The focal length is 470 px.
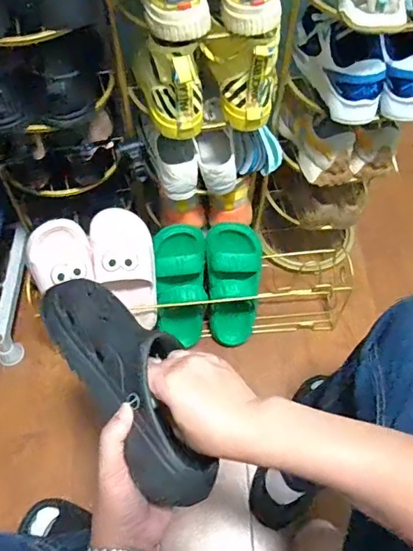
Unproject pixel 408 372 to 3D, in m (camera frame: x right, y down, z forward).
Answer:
(0.241, 0.115, 0.551)

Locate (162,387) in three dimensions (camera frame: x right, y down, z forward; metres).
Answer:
(-0.040, 0.102, 0.436)

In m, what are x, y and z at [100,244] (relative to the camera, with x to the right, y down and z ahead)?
(-0.192, -0.056, 0.861)

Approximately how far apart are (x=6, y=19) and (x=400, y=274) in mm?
1023

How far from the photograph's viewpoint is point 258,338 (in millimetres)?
1042

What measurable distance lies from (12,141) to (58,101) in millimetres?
146

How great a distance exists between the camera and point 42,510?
2.708 feet

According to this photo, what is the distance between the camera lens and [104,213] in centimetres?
87.1

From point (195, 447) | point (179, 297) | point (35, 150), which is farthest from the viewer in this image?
point (179, 297)

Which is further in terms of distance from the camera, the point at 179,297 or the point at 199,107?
the point at 179,297

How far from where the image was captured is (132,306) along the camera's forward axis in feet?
2.942

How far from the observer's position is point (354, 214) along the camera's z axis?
0.950 m

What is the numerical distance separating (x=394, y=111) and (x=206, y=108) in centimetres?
30.6

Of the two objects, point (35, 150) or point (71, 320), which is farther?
point (35, 150)

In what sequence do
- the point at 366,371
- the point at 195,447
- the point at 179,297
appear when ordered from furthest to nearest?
the point at 179,297
the point at 366,371
the point at 195,447

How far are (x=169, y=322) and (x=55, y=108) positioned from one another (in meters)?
0.452

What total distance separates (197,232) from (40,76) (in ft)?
1.283

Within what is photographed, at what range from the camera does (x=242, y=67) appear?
26.26 inches

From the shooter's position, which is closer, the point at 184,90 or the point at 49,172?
the point at 184,90

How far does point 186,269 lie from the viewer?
0.905 metres

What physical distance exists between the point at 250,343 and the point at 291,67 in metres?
0.566

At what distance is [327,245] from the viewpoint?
1.115 m

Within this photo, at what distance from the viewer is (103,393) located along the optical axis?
456mm
